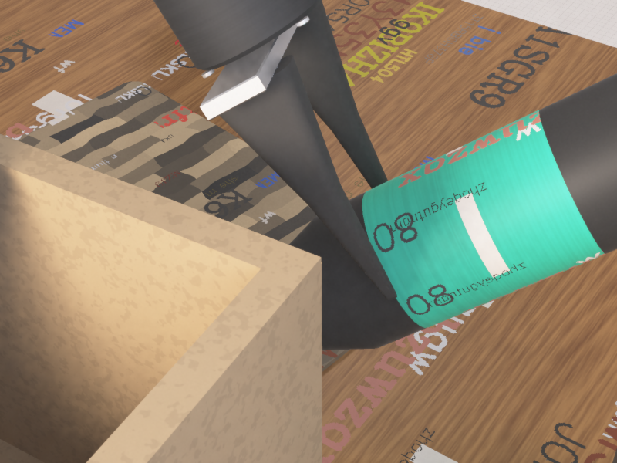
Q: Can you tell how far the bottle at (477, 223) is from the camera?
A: 15.0 in
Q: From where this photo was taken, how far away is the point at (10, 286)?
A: 14.6 in
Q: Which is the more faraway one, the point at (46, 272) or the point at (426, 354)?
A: the point at (426, 354)
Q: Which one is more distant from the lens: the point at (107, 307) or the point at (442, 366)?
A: the point at (442, 366)
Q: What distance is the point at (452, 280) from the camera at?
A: 15.4 in
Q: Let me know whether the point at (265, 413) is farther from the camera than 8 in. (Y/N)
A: Y
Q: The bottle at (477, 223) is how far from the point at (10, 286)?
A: 6.6 in
